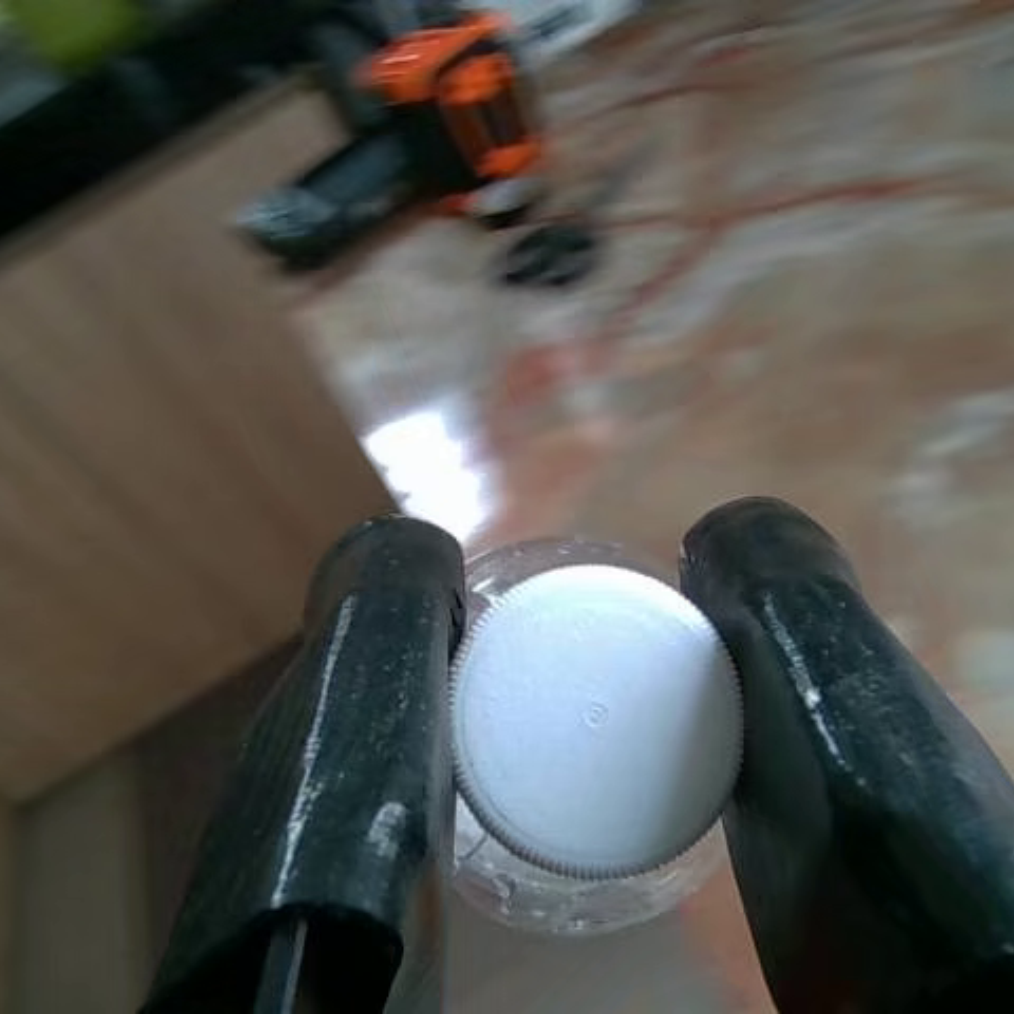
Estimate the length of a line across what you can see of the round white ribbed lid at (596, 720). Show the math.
Real size: about 2.8 cm
Edges: (596, 567), (596, 875)
Size in the image = 875 - 567 = 308 px
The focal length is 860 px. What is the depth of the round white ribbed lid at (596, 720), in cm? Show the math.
Distance = focal length * real size / size in the image = 860 * 2.8 / 308 = 7.8 cm
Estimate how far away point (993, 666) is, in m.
0.23
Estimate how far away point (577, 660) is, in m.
0.08
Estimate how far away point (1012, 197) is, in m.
0.36
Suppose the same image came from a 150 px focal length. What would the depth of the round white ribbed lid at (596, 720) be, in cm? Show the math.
Distance = focal length * real size / size in the image = 150 * 2.8 / 308 = 1.4 cm
